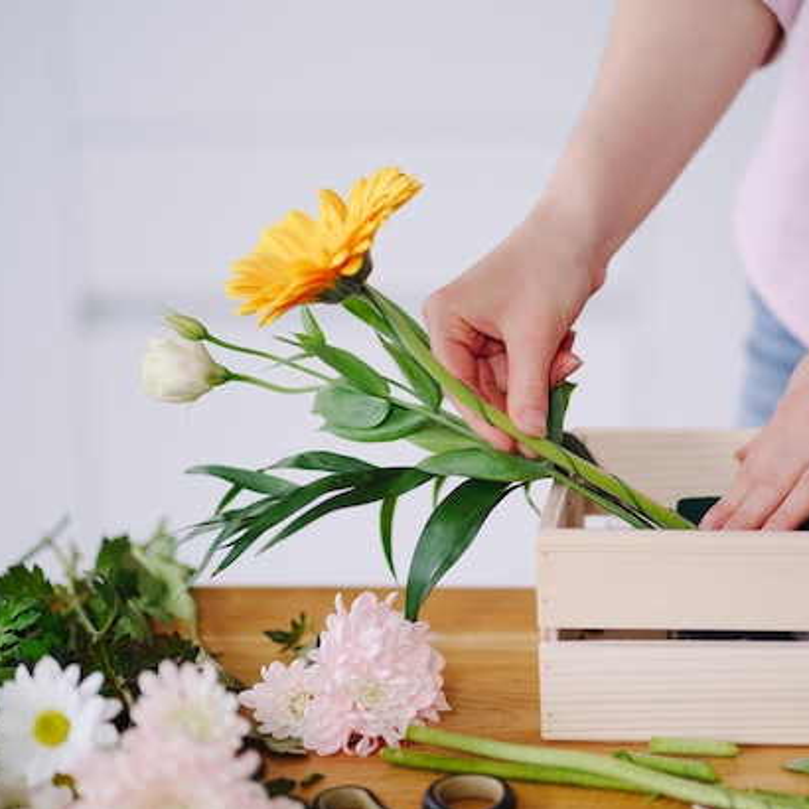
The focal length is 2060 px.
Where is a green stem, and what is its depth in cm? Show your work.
Position in the image: (510, 429)
Edges: (364, 291), (691, 527)
Size in pixels = sqrt((691 - 364)^2 + (527 - 291)^2) = 403 px
Physical size: about 23.3 cm
Distance from the camera = focal length * physical size / size in pixels = 2060 * 23.3 / 403 = 119.1 cm
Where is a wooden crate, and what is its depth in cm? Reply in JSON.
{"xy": [794, 616], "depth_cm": 110.7}
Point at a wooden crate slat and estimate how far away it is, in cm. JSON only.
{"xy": [804, 689], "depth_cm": 111.8}
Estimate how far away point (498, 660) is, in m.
1.26
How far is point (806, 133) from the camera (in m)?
1.56
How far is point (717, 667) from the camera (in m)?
1.12
